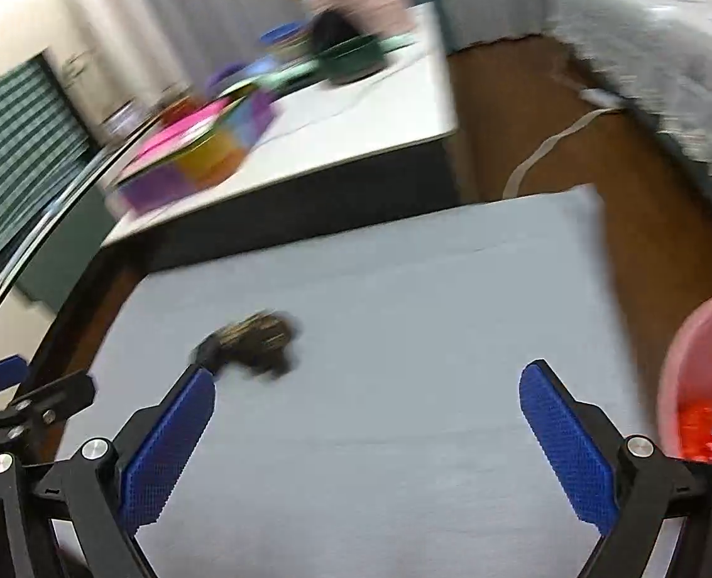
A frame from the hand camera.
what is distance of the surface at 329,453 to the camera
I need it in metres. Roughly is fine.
0.29 m
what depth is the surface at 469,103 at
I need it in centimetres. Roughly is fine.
129 cm
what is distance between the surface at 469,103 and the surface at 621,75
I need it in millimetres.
633 mm
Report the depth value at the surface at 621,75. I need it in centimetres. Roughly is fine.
75 cm
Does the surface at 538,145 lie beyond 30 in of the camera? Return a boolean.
True
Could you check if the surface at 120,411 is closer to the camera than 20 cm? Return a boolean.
False
